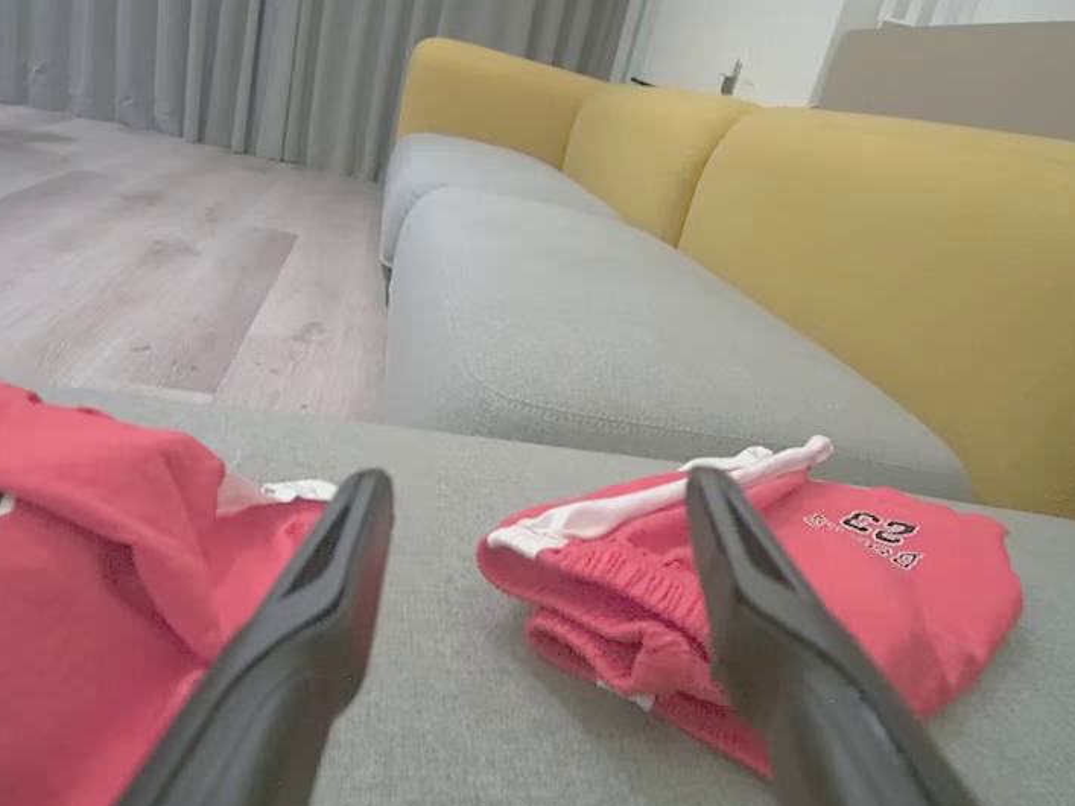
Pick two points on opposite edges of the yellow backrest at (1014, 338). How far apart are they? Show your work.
Actual size ≈ 40.5 cm
Opposite edges: (975, 487), (1067, 143)
Size in the image = √((1067 − 975)² + (487 − 143)²) = 356 px
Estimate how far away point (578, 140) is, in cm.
251.3
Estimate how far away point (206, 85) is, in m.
3.139
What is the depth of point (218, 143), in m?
3.237
